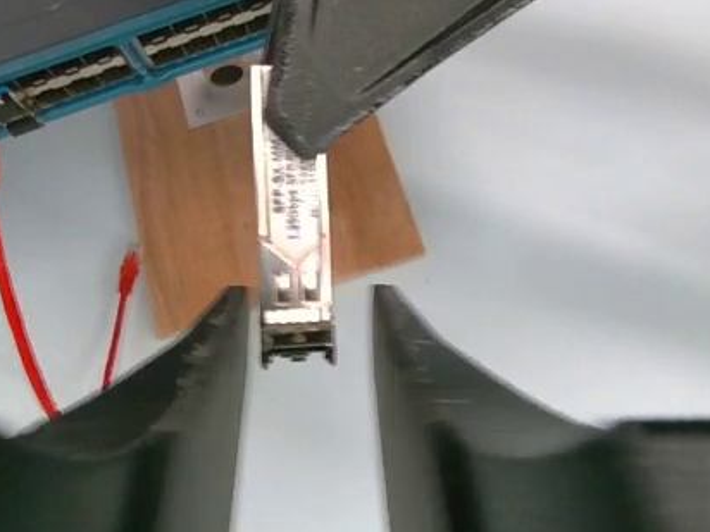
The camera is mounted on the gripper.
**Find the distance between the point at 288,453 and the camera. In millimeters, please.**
It's 499 mm away.

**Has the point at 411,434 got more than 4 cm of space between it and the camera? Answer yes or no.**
yes

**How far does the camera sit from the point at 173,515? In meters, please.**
I'd estimate 0.064 m.

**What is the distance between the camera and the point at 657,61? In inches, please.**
About 22.0 in from the camera.

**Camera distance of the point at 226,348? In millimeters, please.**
106 mm from the camera.

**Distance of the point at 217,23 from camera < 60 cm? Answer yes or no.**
yes

